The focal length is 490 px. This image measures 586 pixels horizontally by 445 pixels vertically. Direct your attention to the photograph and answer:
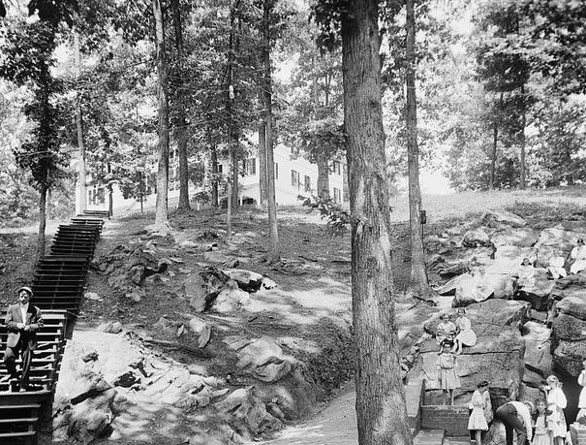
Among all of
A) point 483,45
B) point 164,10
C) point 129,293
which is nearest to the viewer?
point 483,45

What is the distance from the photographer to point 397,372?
670 centimetres

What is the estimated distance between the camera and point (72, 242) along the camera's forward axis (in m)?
19.0

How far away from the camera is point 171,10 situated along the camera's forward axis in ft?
82.3

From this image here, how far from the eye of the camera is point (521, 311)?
1455cm

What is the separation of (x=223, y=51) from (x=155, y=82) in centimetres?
767

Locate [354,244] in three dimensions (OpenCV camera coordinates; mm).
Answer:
(865, 316, 6955)

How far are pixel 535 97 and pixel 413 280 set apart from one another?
49.2 ft

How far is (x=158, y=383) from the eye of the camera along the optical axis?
1143 centimetres

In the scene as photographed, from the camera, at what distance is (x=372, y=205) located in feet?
22.6

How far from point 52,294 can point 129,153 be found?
22633 millimetres

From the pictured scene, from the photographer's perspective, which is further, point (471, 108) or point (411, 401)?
point (471, 108)

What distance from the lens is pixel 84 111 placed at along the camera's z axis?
101ft

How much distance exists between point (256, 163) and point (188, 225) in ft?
75.5

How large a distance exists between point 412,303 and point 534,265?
457cm

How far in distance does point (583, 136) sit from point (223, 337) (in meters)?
10.7

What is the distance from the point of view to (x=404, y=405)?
265 inches

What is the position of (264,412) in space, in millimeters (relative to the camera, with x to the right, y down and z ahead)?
(-640, 4369, 11364)

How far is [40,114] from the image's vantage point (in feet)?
54.9

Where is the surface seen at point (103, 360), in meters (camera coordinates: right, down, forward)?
(-4.31, 3.13, 11.37)

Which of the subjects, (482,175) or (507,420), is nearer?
(507,420)

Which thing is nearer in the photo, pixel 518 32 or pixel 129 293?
pixel 518 32

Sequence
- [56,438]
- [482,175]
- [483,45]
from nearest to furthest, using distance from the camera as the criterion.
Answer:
[483,45] → [56,438] → [482,175]
